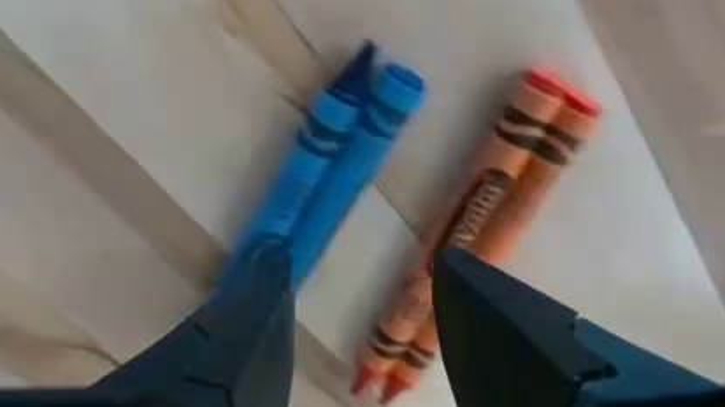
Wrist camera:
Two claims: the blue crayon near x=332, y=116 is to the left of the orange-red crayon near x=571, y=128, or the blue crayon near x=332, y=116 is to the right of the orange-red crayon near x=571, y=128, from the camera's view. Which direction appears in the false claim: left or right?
right

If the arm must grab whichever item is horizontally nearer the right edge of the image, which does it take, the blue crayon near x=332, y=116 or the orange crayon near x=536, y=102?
the orange crayon

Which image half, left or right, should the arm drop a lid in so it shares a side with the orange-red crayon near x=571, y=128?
right

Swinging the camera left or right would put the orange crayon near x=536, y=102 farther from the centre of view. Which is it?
left

